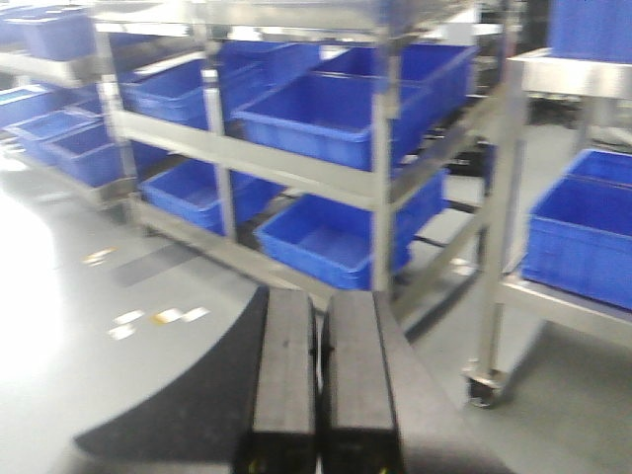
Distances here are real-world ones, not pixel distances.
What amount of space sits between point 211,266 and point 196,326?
1.296 feet

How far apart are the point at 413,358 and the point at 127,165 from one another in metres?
2.27

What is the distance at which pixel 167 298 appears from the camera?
180.1cm

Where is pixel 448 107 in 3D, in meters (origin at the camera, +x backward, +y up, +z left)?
(-1.423, 0.318, -0.436)

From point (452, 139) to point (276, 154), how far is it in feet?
1.74

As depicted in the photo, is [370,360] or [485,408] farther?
[485,408]

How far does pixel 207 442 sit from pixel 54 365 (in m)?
1.66

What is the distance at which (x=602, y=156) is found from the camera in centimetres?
123.7

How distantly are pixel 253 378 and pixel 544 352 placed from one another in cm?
165.4

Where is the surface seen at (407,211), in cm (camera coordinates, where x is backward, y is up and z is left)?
(-150.3, 1.3, -33.3)

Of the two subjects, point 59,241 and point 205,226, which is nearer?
point 205,226

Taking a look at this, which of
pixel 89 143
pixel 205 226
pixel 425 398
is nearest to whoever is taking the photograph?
pixel 425 398

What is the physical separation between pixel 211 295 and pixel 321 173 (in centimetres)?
72.1

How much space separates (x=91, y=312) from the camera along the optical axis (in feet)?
5.71

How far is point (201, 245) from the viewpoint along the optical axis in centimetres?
198.1

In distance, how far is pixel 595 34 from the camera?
0.89 meters

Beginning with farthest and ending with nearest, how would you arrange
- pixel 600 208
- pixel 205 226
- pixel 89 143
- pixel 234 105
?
1. pixel 89 143
2. pixel 205 226
3. pixel 234 105
4. pixel 600 208

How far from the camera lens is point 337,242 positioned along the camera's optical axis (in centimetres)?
167.5

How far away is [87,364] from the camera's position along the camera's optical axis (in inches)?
58.74

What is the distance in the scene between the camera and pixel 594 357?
1463 mm

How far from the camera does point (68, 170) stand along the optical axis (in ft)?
7.78

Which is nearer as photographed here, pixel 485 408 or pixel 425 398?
pixel 425 398

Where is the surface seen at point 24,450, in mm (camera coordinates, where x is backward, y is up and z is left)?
(-1218, -581, 680)
